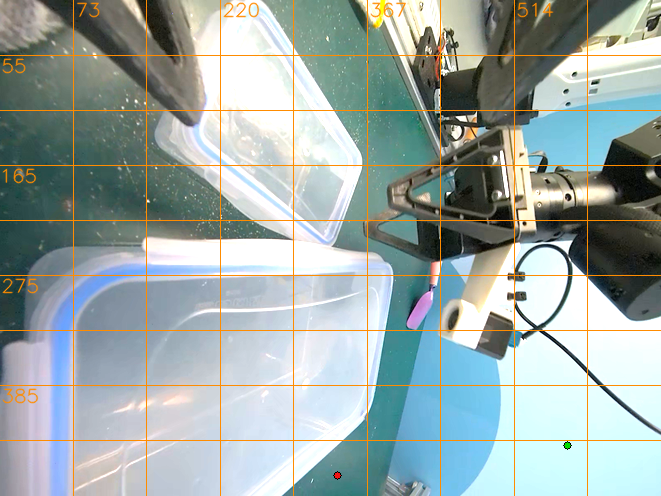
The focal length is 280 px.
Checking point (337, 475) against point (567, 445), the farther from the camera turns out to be point (567, 445).
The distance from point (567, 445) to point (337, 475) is 469mm.
